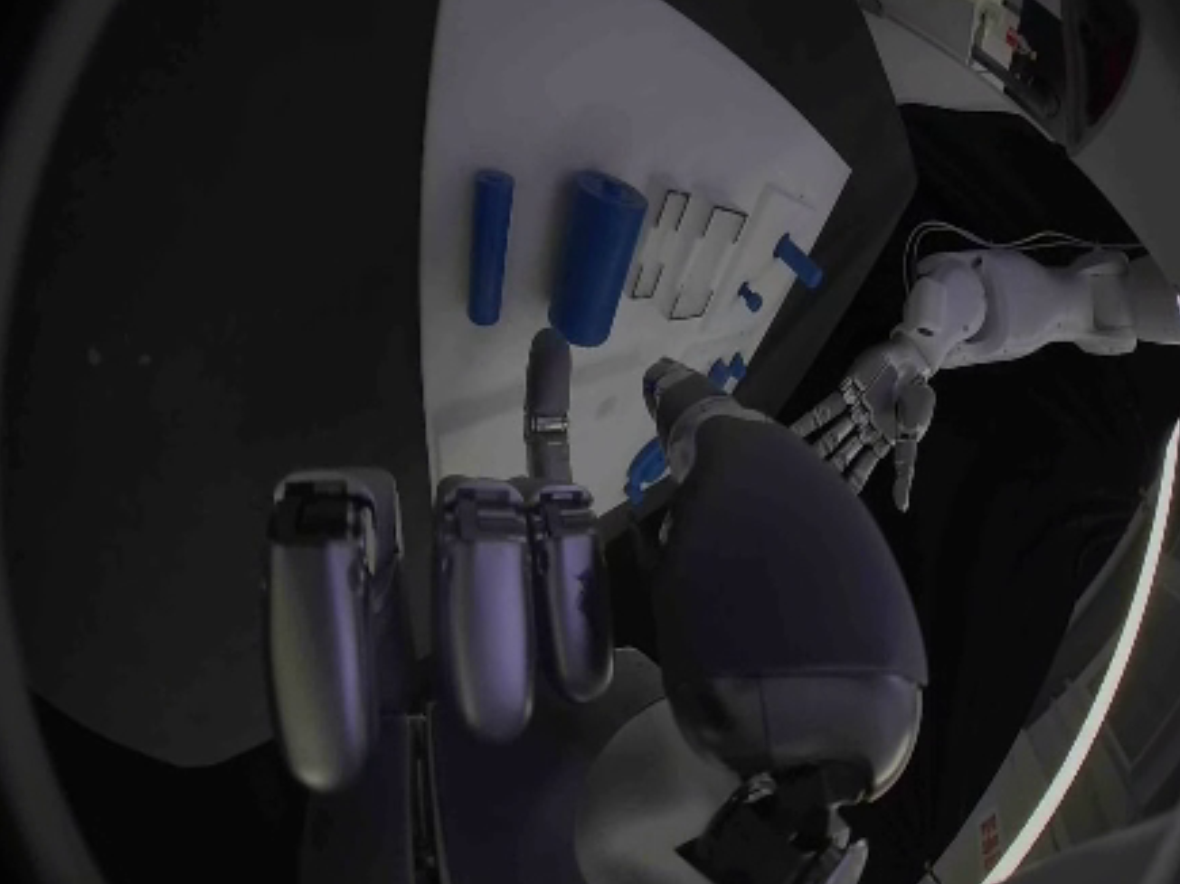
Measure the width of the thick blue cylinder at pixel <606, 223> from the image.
Roughly 2.6 centimetres.
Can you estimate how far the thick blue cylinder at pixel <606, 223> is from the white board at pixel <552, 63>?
Roughly 4.8 centimetres.
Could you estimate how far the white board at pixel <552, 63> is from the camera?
Roughly 9.2 centimetres.
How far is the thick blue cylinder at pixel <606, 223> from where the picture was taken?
Roughly 11.4 centimetres.
